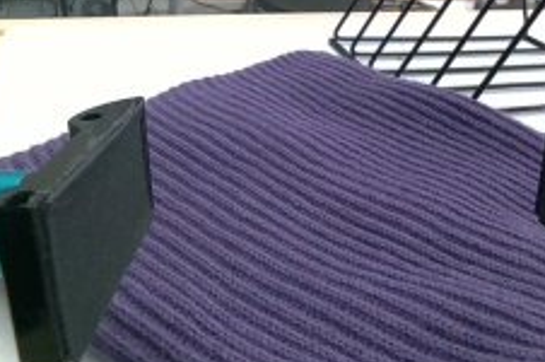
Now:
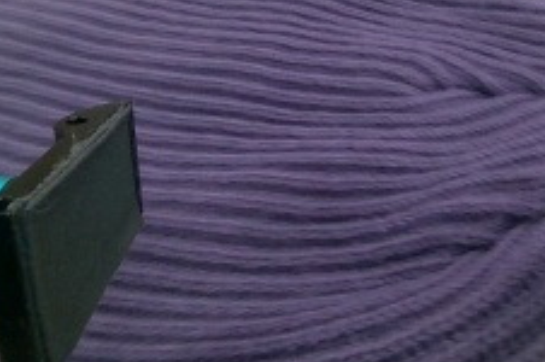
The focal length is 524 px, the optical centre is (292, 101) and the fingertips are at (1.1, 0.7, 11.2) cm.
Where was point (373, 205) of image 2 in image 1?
[512, 349]
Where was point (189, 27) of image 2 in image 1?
[379, 174]
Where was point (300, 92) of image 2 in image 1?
[461, 247]
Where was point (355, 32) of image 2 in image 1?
[514, 221]
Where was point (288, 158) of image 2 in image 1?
[446, 287]
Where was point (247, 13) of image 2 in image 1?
[427, 179]
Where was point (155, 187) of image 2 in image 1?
[335, 272]
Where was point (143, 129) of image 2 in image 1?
[330, 230]
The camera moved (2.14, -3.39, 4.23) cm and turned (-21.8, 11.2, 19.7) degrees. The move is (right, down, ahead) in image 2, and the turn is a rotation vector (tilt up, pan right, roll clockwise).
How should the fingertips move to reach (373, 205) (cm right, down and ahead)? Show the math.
Match in image 1: (512, 349)
Lens distortion: small
With the camera's turn undone = (512, 349) rotated by (21.8, -11.2, -19.7) degrees = (418, 70)
Disparity in y = 70 − 205 = -135 px
Pixels from centre = 70 − 101 = -31 px
Depth = (focal length × move down − pixels from centre × move ahead) ÷ disparity = (524 × (-3.39) − (-31) × 4.23) ÷ (-135) = (-1776.36 − (-131.13)) ÷ (-135) = -1645.23 ÷ (-135) = 12.2 cm
Right of the camera = (x − centre x) × depth ÷ focal length = (373 − 292) × 12.2 ÷ 524 = 1.9 cm
Down from the camera = (y − centre y) × depth ÷ focal length = (205 − 101) × 12.2 ÷ 524 = 2.4 cm
From the fingertips = (right, down, depth) − fingertips = (1.9, 2.4, 12.2) − (1.1, 0.7, 11.2) = (0.8, 1.7, 1.0) cm
If I closed now, would that point be between the fingertips? no
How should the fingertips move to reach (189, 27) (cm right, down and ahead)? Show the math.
Match in image 1: (379, 174)
Lens distortion: small
With the camera's turn undone = (379, 174) rotated by (21.8, -11.2, -19.7) degrees = (262, -41)
Disparity in x = 262 − 189 = 73 px
Pixels from centre = 262 − 292 = -30 px
Depth = (focal length × move right − pixels from centre × move ahead) ÷ disparity = (524 × 2.14 − (-30) × 4.23) ÷ 73 = (1121.36 − (-126.9)) ÷ 73 = 1248.26 ÷ 73 = 17.1 cm
Right of the camera = (x − centre x) × depth ÷ focal length = (189 − 292) × 17.1 ÷ 524 = -3.4 cm
Down from the camera = (y − centre y) × depth ÷ focal length = (27 − 101) × 17.1 ÷ 524 = -2.4 cm
From the fingertips = (right, down, depth) − fingertips = (-3.4, -2.4, 17.1) − (1.1, 0.7, 11.2) = (-4.5, -3.1, 5.9) cm
If I closed now, would that point be between the fingertips? no
